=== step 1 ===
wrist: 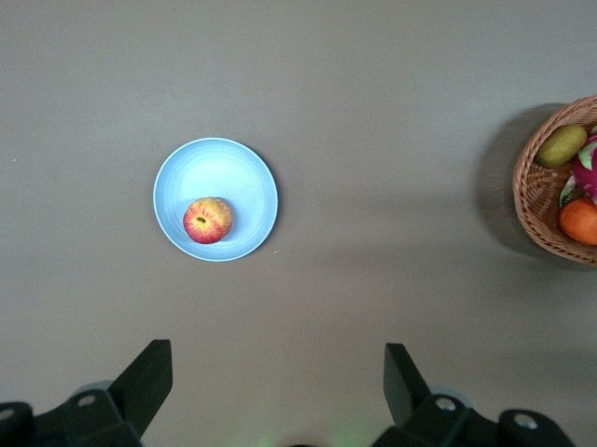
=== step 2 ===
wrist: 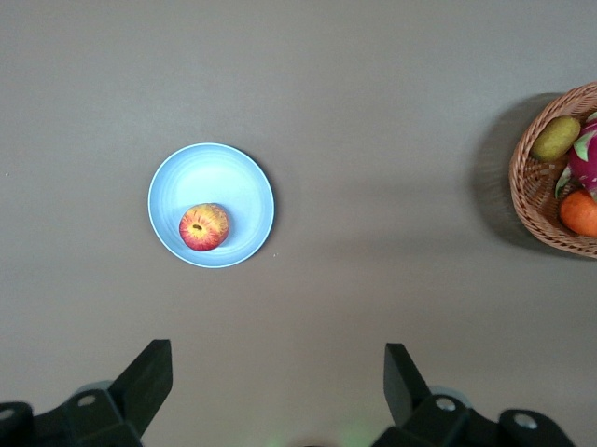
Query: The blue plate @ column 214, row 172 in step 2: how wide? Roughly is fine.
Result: 0.20 m
